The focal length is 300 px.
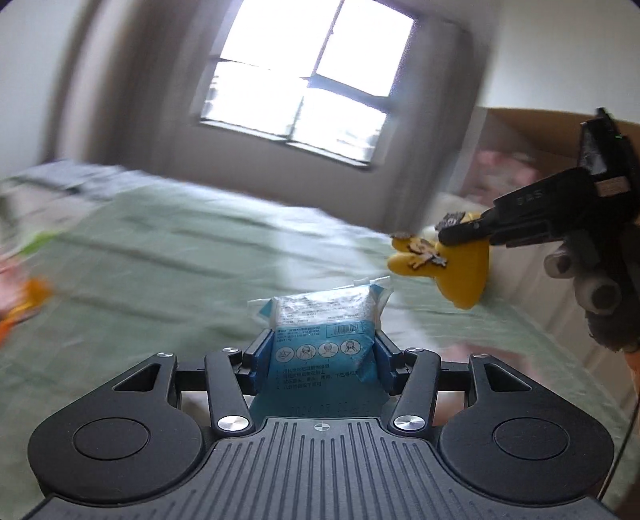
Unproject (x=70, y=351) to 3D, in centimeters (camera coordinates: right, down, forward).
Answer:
(-29.9, 10.5, 25.2)

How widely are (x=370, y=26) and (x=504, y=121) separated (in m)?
1.351

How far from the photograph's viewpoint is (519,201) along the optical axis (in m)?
0.173

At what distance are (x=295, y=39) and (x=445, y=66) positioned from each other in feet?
3.824

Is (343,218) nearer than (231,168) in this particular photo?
No

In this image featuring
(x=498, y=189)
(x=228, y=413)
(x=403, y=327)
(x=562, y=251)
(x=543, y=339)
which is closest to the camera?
(x=228, y=413)

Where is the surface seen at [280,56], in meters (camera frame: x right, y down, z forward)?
(-0.298, -1.513, 1.797)

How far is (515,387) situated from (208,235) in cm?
76.3

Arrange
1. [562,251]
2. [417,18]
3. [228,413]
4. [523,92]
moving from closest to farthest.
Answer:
[228,413] < [562,251] < [523,92] < [417,18]

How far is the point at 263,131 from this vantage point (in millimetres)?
1981

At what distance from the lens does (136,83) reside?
4.794 feet

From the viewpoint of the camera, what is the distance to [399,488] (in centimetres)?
4.1

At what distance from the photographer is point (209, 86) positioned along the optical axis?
171.1 cm

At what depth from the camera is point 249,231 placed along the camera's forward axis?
2.817 ft

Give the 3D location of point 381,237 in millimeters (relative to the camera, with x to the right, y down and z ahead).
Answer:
(269, -116, 1338)

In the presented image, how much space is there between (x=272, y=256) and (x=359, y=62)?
196.6 centimetres

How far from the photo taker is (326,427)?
60 mm

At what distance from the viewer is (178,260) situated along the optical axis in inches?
22.22

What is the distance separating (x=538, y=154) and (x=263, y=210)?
162.9 centimetres

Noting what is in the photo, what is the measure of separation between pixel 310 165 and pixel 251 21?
1.249 metres

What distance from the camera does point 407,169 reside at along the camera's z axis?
7.138ft

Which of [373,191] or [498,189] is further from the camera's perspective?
[373,191]
